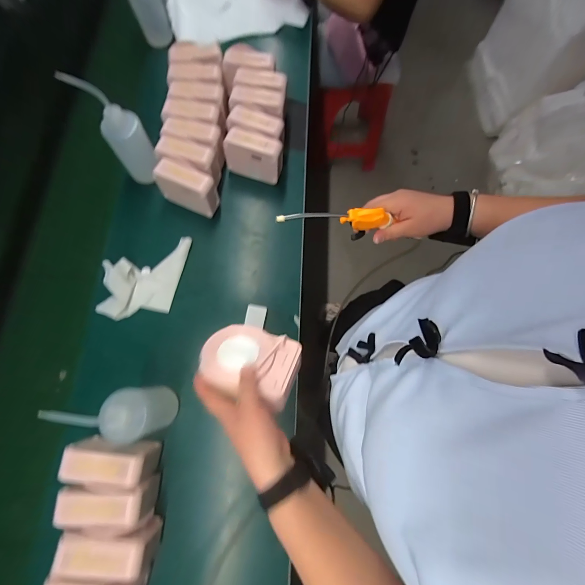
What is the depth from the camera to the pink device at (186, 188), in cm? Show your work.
Opposite edges: (153, 171), (219, 202)
Real size parallel to the image plane ≈ 16.2 cm
Apparent size = √((219 - 153)² + (202 - 171)²) = 73 px
Focal length ≈ 290 px
Distance from the camera = focal length × real size / apparent size = 290 × 16.2 / 73 = 64.4 cm
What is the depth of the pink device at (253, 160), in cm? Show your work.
Opposite edges: (223, 145), (282, 164)
Real size parallel to the image plane ≈ 14.8 cm
Apparent size = √((282 - 223)² + (164 - 145)²) = 62 px
Distance from the camera = focal length × real size / apparent size = 290 × 14.8 / 62 = 69.2 cm
